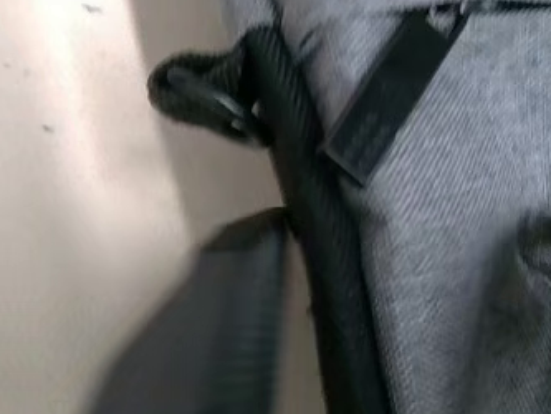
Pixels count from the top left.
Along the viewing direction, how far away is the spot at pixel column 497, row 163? about 94 mm
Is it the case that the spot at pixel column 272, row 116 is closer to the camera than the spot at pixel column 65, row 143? yes
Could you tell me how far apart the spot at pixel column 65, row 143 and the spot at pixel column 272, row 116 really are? about 49 mm
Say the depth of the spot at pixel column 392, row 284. about 87 mm
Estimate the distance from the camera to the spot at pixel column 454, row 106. about 94 mm
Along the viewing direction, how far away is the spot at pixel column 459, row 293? about 89 mm
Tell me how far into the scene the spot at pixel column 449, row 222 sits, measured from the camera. about 90 mm
